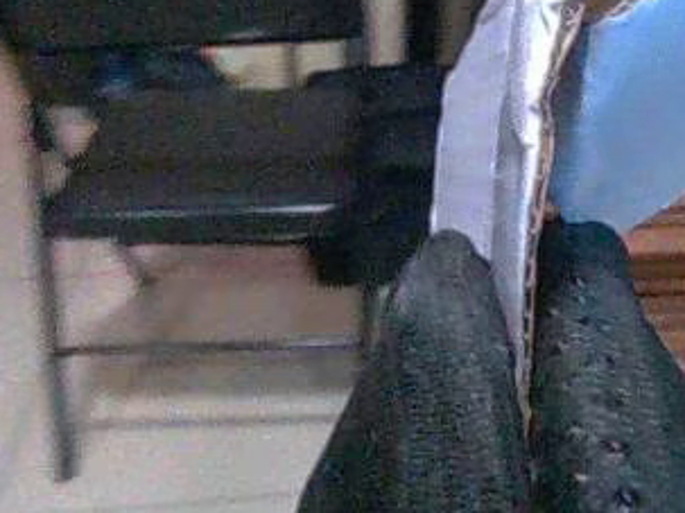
z offset point (64, 224) from point (446, 346) (cm): 94
z offset point (57, 362) from point (462, 466) (cm): 104
estimated 3D distance, point (588, 319) to point (392, 475) (cm): 2
point (645, 446) depth from viewpoint (cm): 6
